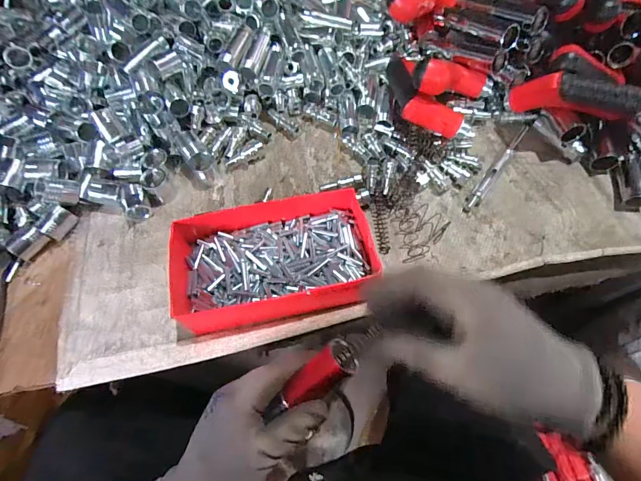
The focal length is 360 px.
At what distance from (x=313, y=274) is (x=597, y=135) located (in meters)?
0.40

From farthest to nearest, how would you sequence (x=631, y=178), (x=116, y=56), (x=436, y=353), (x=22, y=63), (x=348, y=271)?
(x=22, y=63) → (x=116, y=56) → (x=631, y=178) → (x=348, y=271) → (x=436, y=353)

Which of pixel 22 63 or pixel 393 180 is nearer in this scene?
pixel 393 180

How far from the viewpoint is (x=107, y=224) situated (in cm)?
43.2

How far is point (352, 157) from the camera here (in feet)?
1.52

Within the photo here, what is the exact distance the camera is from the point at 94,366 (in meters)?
0.35

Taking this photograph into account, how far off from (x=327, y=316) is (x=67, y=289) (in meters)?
0.28

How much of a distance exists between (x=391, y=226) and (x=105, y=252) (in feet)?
1.05

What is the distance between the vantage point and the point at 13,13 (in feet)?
1.92

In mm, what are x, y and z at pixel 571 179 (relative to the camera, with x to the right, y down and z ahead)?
(305, -74, 420)

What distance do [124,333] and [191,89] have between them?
11.95 inches

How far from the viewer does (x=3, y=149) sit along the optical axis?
433mm

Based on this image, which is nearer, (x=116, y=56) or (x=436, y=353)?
(x=436, y=353)

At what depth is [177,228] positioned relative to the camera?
1.170 ft

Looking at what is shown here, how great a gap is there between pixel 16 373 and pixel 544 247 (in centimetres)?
54.3

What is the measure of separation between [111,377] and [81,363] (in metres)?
0.03

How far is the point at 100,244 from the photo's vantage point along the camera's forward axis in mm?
416

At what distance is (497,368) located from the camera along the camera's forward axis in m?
0.21

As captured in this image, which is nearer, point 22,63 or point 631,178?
point 631,178

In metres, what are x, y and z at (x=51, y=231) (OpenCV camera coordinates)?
(-0.299, -0.010, 0.415)

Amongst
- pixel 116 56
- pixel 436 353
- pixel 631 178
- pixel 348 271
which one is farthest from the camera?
pixel 116 56

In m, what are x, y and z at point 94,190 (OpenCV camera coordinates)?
(-0.262, -0.059, 0.429)

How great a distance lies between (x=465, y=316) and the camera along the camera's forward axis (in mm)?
226
